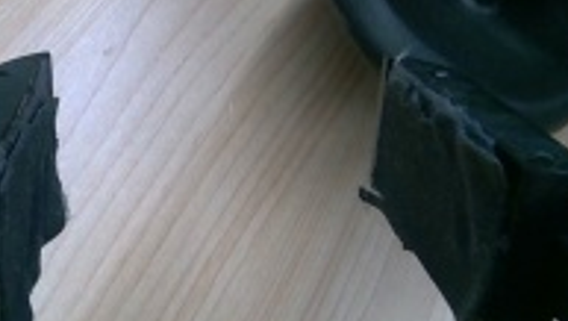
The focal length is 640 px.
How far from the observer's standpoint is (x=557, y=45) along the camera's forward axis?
210mm

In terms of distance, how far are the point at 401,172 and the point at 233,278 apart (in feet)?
0.363

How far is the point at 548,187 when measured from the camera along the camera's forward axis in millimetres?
79

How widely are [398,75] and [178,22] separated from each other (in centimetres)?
14.6

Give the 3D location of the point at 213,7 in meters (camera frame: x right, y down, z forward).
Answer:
(-0.027, -0.059, 0.242)

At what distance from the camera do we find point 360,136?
0.799 ft

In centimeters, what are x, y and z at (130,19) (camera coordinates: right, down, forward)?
(-5.6, -5.2, 22.6)

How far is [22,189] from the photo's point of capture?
0.079m

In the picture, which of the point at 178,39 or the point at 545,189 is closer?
the point at 545,189

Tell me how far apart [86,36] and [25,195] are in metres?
0.149

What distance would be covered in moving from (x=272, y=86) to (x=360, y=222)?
0.056 m

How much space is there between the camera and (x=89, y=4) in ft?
0.730

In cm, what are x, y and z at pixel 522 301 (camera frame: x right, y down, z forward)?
(2.8, 1.7, 8.7)

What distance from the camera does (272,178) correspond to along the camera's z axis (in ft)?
0.731

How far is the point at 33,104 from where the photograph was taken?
0.085 meters

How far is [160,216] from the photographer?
202mm

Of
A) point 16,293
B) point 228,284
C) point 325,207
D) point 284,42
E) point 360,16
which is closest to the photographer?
point 16,293

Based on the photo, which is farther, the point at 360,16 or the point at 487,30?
the point at 487,30

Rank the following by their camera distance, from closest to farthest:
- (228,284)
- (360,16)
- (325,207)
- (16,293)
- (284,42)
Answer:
(16,293)
(360,16)
(228,284)
(325,207)
(284,42)

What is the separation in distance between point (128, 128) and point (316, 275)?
0.254 ft

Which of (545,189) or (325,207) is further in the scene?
(325,207)

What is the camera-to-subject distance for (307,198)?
22.5 centimetres

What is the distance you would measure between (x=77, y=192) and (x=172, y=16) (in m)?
0.078
